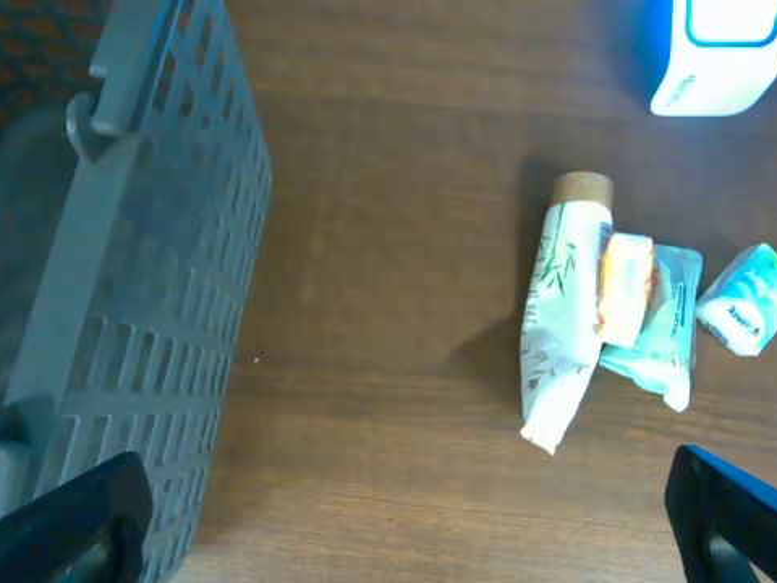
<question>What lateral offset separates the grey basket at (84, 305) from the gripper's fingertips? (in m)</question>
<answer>left by 0.104 m</answer>
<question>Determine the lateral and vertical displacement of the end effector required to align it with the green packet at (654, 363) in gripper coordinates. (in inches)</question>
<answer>right by 6.8 in; down by 5.5 in</answer>
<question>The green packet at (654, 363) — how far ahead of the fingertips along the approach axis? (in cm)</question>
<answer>about 24.5 cm</answer>
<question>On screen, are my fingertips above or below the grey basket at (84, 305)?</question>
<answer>below</answer>
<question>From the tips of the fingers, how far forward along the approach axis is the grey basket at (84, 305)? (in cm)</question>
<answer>about 7.7 cm</answer>
